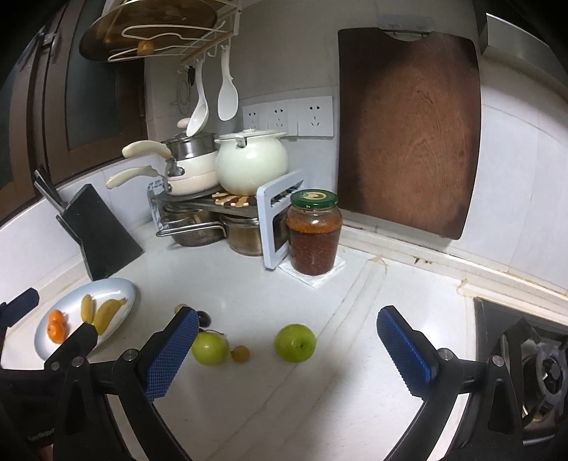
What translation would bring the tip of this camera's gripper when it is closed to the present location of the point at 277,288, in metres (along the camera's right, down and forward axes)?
(-0.019, 0.043, 0.259)

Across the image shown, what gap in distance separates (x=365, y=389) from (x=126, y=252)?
1.916ft

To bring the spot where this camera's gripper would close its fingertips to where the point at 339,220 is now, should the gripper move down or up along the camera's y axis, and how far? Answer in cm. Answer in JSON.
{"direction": "up", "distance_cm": 7.8}

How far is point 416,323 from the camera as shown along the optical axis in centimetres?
28.9

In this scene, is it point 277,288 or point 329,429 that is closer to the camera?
point 329,429

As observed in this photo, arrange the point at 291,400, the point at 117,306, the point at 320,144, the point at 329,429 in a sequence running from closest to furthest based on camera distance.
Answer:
the point at 329,429 → the point at 291,400 → the point at 117,306 → the point at 320,144

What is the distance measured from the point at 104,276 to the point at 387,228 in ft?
2.23

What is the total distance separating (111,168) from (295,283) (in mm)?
578

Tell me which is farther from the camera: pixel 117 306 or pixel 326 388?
pixel 117 306

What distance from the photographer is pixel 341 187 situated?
1.395 ft

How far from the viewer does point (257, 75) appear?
0.42 metres

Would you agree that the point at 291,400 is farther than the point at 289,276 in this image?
No

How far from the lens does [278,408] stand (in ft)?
0.66

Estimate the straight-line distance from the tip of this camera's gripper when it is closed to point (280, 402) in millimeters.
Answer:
169

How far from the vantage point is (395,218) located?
15.11 inches

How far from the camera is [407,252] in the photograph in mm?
416

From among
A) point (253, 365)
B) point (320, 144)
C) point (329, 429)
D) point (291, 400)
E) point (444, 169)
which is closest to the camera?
point (329, 429)

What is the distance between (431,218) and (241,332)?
1.249 feet

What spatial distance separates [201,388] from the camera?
22.1 centimetres

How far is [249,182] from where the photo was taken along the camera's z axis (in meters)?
0.40

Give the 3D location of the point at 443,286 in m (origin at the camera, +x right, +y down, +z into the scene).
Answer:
(0.313, 0.083, 0.352)

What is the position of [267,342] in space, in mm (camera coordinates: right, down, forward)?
(-28, 139, 288)

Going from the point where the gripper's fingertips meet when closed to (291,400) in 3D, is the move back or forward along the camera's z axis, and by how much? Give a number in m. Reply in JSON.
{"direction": "forward", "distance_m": 0.081}

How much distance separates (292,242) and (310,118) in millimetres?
269

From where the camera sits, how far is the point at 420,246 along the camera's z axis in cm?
40.4

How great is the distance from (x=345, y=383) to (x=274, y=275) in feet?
0.80

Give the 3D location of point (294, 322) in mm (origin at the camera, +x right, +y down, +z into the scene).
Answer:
(12, 118, 320)
